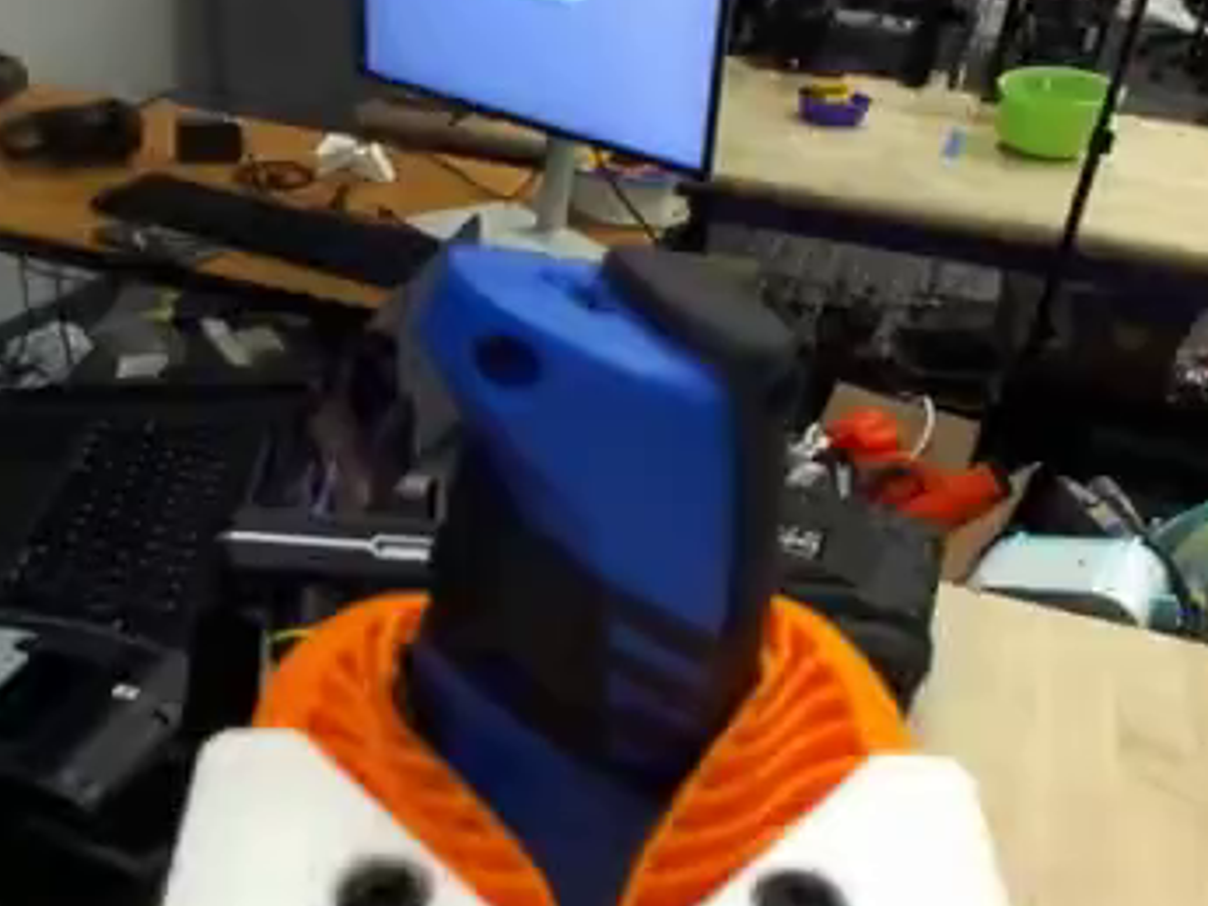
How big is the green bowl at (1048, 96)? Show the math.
Real span ≈ 16.8 cm
Edge pixels: (999, 113), (1097, 113)
Span in the image = 1097 - 999 = 98 px
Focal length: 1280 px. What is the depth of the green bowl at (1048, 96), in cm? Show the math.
Distance = focal length × real span / span in the image = 1280 × 16.8 / 98 = 219.4 cm
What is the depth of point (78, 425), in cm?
96.8
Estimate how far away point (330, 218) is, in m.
1.753
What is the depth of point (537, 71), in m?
1.623
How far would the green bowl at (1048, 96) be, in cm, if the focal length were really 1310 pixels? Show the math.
Distance = focal length × real span / span in the image = 1310 × 16.8 / 98 = 224.6 cm
